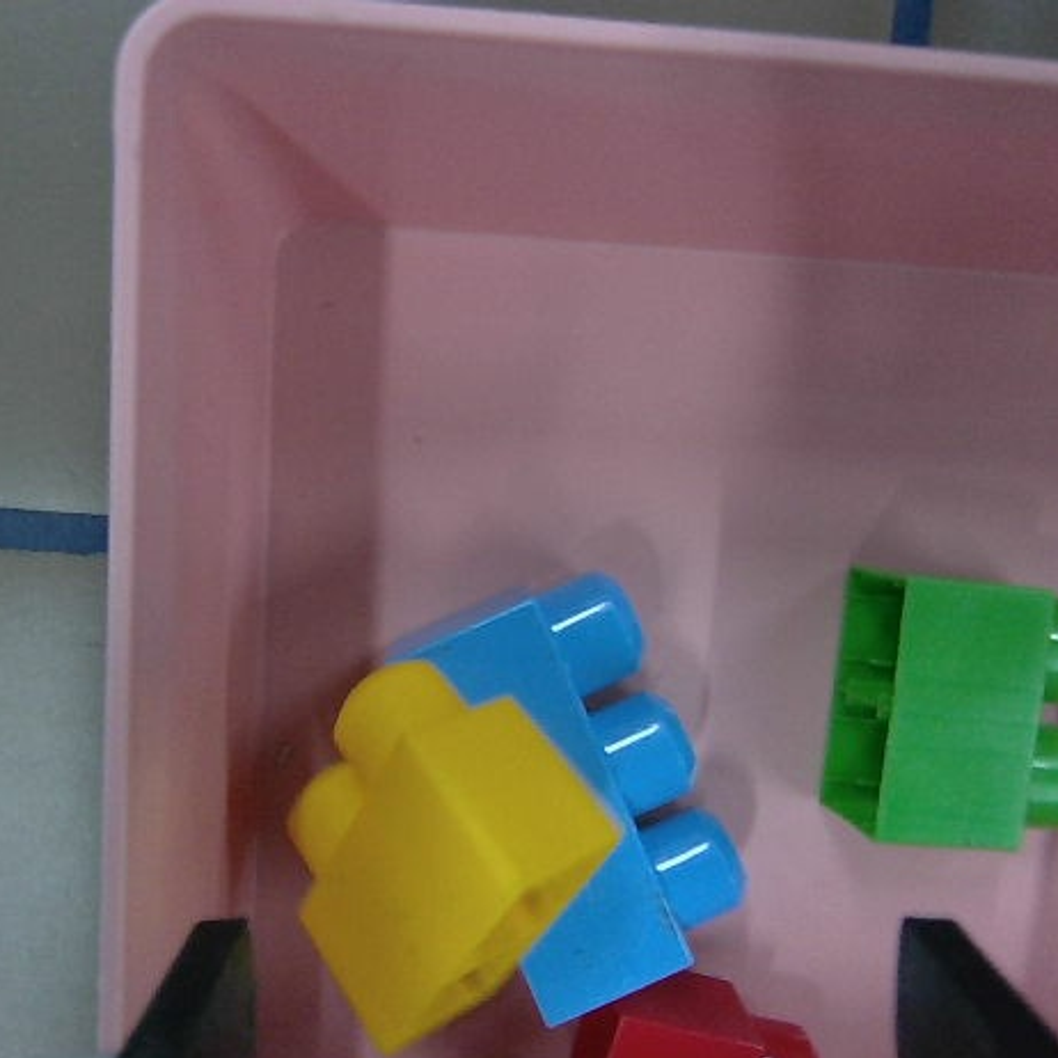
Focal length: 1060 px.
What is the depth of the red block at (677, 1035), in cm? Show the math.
Physical size ≈ 6.0 cm
Edges: (573, 1035), (807, 1035)
Size in pixels = 807 - 573 = 234 px
Distance = focal length · physical size / size in pixels = 1060 · 6.0 / 234 = 27.2 cm
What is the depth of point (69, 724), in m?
0.27
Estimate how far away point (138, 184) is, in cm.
16.2
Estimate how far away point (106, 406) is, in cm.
26.4
